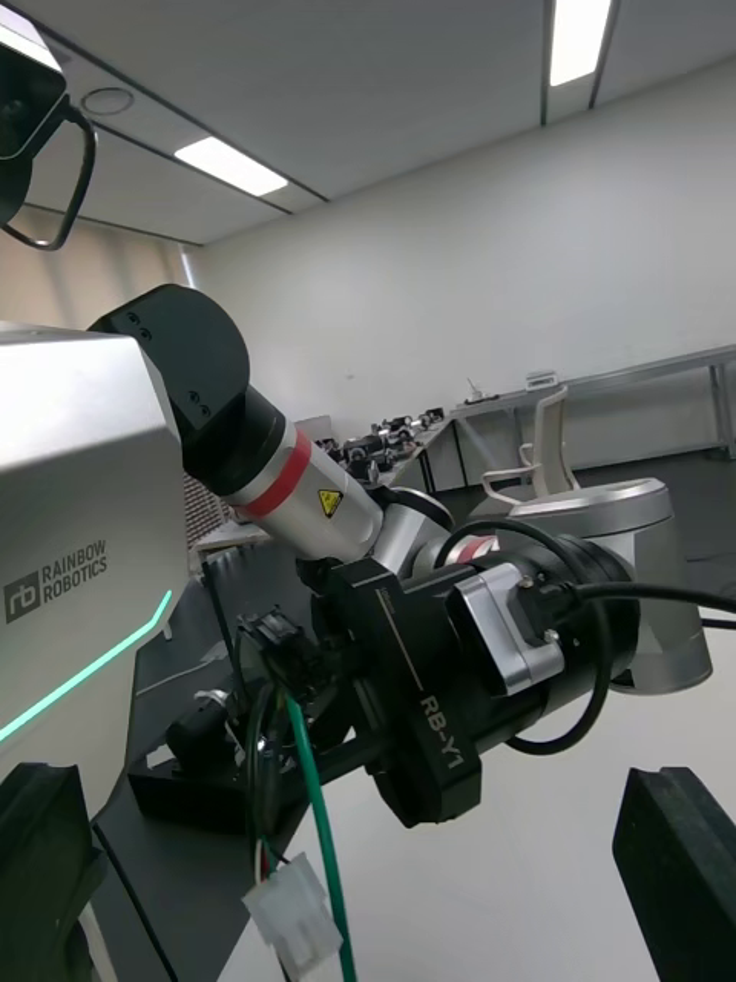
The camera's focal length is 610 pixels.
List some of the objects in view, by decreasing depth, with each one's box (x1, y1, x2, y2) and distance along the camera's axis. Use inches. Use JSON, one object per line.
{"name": "long gray table", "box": [449, 345, 736, 460], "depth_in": 170.7}
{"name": "rectangular ceiling light", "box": [175, 137, 288, 196], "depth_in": 148.6}
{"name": "rectangular ceiling light", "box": [550, 0, 612, 86], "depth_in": 125.9}
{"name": "white office chair", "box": [481, 387, 580, 505], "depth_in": 108.4}

